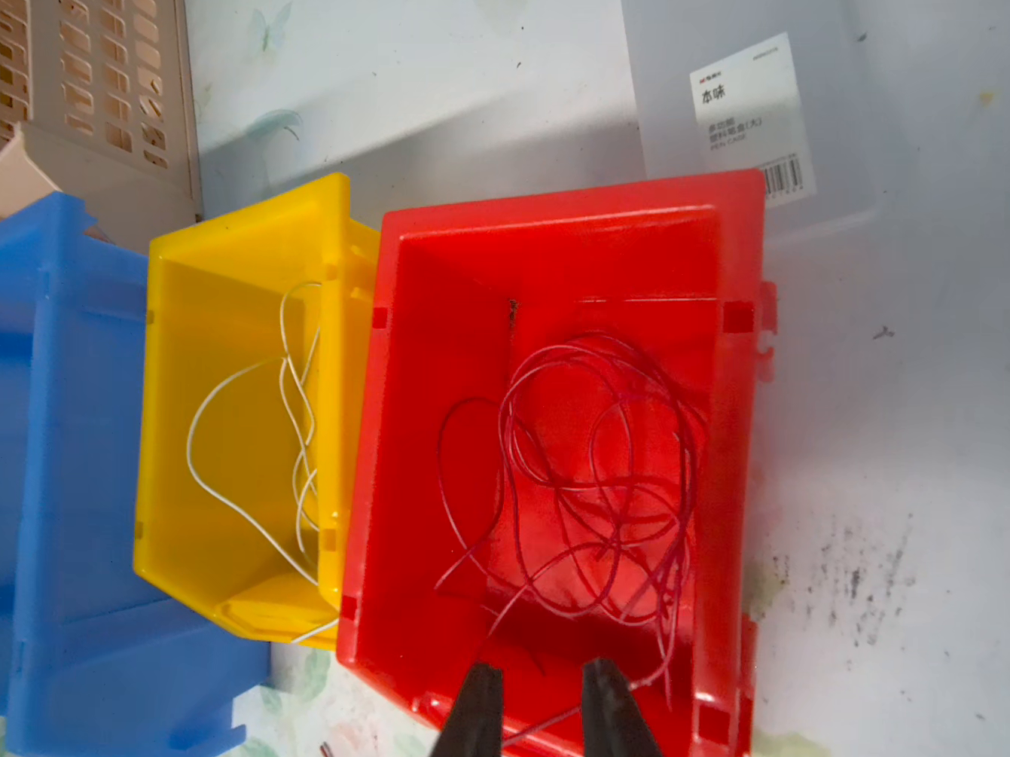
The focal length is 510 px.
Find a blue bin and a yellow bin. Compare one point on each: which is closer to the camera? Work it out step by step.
Blue bin: at (27, 627), depth: about 19.2 cm
Yellow bin: at (288, 251), depth: about 22.8 cm
Depths: 19.2 < 22.8
Closer to the camera: blue bin
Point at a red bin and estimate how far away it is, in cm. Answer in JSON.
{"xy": [499, 294], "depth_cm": 22.6}
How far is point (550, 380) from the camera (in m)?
0.226
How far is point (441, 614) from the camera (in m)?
0.202
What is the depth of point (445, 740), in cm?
7.3
